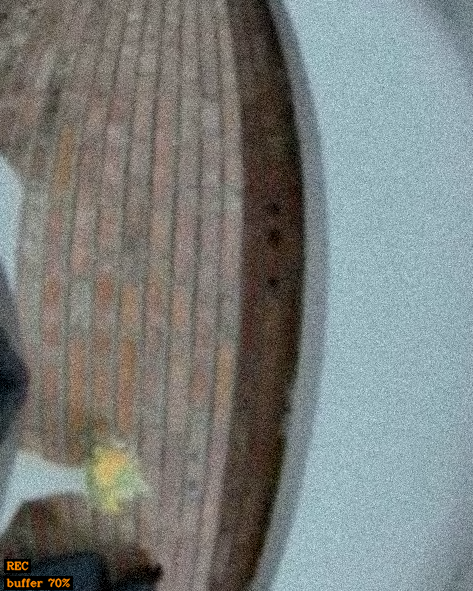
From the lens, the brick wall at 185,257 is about 25.6 inches away.
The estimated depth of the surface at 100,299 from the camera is 22.1 inches.
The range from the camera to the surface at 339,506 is 22.2 inches.
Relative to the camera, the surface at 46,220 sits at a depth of 21.5 inches.
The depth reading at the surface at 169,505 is 21.2 inches.
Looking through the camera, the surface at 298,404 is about 24.7 inches away.
